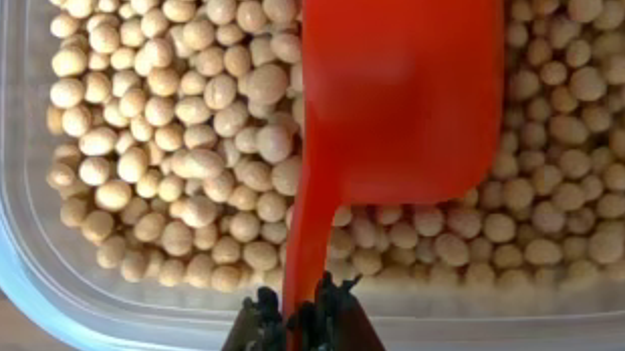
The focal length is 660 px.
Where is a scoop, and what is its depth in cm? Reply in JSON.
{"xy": [404, 61], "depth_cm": 10.6}
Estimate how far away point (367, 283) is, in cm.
13.1
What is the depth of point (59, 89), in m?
0.14
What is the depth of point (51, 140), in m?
0.14
